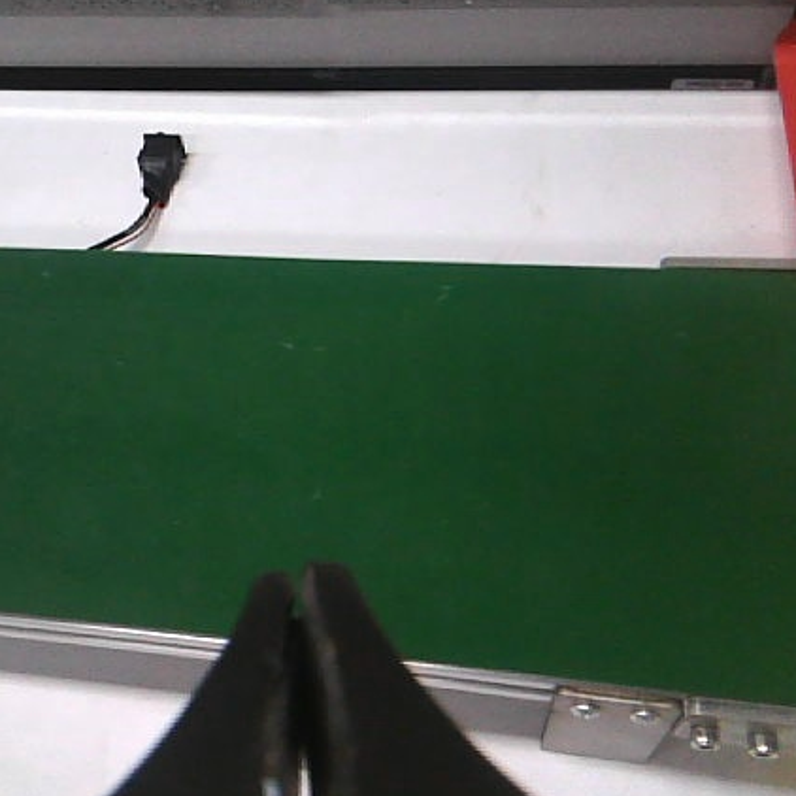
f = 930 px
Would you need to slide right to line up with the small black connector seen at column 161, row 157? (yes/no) no
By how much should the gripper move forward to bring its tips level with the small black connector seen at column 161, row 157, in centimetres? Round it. ~39 centimetres
